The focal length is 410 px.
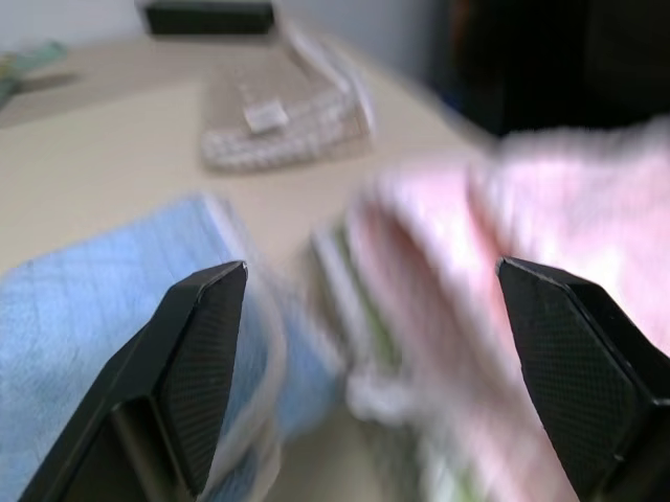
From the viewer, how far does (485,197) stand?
128mm

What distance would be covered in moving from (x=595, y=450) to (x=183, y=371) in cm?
6.8

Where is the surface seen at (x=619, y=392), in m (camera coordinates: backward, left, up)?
(-0.062, -0.044, -0.022)

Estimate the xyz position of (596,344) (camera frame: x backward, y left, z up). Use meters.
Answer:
(-0.066, -0.043, -0.015)

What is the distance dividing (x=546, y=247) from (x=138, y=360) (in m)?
0.112

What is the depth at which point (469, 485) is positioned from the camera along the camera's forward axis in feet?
0.350

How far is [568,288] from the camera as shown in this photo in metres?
0.075

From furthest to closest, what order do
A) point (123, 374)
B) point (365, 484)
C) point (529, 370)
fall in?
1. point (365, 484)
2. point (529, 370)
3. point (123, 374)

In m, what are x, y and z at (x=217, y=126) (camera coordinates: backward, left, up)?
(-0.286, 0.078, 0.086)

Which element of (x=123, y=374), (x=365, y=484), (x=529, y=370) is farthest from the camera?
(x=365, y=484)

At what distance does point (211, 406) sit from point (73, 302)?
0.127m

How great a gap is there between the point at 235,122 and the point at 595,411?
0.871 feet

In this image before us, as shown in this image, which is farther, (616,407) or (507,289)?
(507,289)

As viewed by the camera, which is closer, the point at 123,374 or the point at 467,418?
the point at 123,374

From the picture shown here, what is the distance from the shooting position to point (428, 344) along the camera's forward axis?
13.3 centimetres

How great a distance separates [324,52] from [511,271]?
0.297 metres

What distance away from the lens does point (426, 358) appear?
0.430ft

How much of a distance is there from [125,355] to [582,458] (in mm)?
78

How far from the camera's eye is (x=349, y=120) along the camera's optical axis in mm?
309

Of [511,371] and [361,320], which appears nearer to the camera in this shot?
[511,371]

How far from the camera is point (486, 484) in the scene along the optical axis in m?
0.105

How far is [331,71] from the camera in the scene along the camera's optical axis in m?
0.306

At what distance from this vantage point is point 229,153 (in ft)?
0.955
